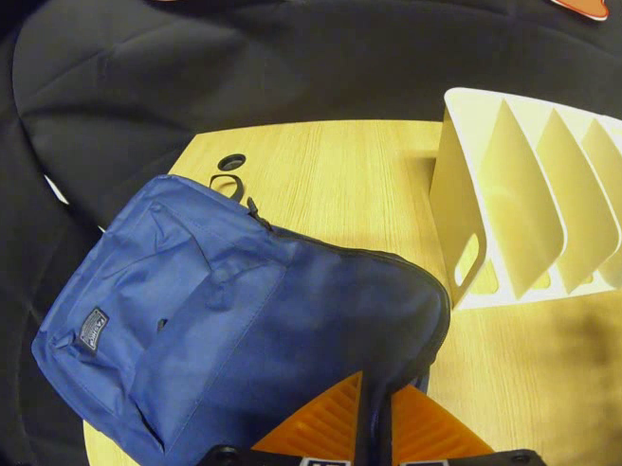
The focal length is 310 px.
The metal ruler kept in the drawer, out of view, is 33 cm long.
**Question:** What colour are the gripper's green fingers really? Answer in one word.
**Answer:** Orange

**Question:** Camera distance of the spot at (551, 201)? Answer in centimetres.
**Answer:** Around 22.7 centimetres

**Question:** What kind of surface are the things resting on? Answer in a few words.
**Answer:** A light wood-grain tabletop

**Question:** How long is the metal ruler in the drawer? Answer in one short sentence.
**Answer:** The metal ruler is 33 cm long.

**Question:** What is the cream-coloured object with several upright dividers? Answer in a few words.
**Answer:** A file organiser

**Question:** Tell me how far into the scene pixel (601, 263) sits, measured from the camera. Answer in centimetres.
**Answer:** Around 21.9 centimetres

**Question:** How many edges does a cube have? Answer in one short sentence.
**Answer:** A cube has twelve edges.

